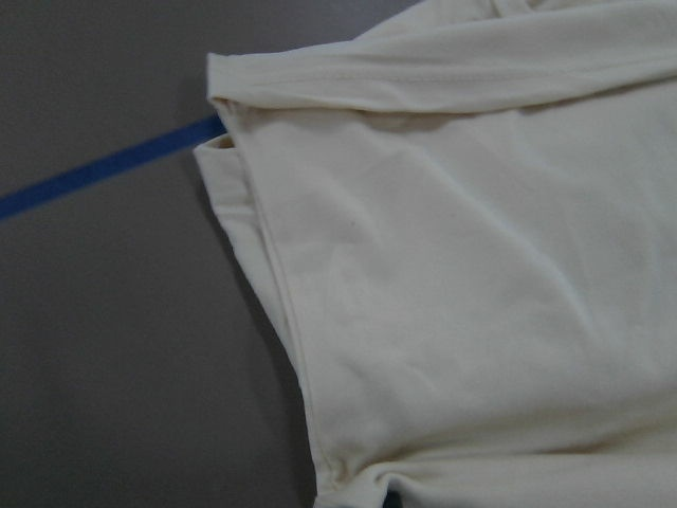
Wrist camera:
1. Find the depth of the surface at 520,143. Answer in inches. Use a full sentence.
The image puts the surface at 520,143 at a depth of 9.1 in.
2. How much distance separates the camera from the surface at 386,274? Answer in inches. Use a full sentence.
Along the camera's viewing axis, the surface at 386,274 is 8.3 in out.
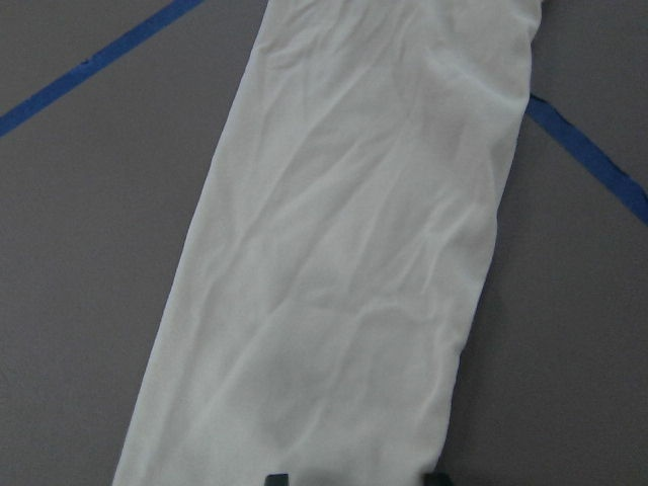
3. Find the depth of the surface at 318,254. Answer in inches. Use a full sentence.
The image puts the surface at 318,254 at a depth of 6.9 in.
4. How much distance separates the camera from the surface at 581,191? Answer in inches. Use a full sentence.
Along the camera's viewing axis, the surface at 581,191 is 7.0 in out.
